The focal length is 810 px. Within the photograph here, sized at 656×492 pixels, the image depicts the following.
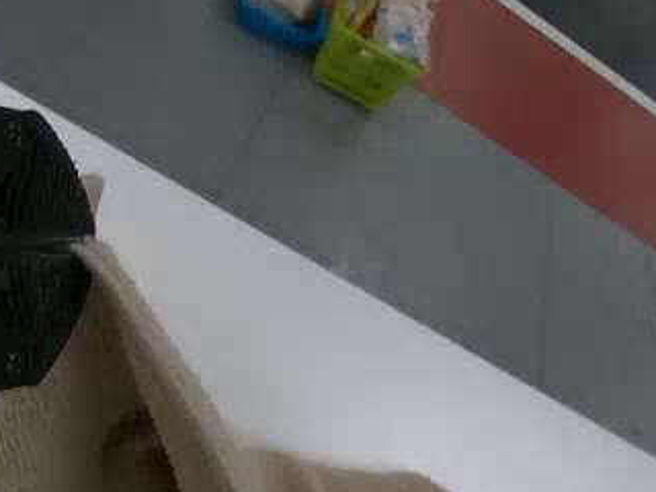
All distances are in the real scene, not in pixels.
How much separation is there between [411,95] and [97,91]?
92.0cm

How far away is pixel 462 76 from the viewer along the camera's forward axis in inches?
96.15

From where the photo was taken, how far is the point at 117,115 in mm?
1635

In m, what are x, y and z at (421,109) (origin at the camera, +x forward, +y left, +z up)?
(2.218, -0.259, 0.377)

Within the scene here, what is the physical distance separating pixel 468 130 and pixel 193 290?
1922 millimetres

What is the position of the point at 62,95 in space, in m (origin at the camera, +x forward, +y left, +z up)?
(1.592, 0.516, 0.294)

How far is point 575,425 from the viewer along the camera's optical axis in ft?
1.822

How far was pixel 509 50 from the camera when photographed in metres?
2.713

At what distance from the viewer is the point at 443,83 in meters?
2.360

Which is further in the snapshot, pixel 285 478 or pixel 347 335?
pixel 347 335

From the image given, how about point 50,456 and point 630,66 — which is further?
point 630,66

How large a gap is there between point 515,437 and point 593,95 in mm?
2568

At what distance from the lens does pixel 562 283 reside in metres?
2.084

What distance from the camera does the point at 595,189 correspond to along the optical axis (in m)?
2.465

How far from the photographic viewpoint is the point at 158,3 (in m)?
1.908

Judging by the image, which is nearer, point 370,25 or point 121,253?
point 121,253

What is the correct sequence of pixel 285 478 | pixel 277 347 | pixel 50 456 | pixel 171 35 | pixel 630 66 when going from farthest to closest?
pixel 630 66 → pixel 171 35 → pixel 277 347 → pixel 285 478 → pixel 50 456

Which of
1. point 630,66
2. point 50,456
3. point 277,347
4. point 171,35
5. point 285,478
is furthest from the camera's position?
point 630,66

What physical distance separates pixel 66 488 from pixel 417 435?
0.218 m

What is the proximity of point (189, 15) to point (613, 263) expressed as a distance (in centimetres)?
133.6

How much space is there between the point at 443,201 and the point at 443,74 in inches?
21.55

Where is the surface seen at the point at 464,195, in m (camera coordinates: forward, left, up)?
(2.087, -0.356, 0.131)

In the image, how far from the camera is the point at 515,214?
2161mm
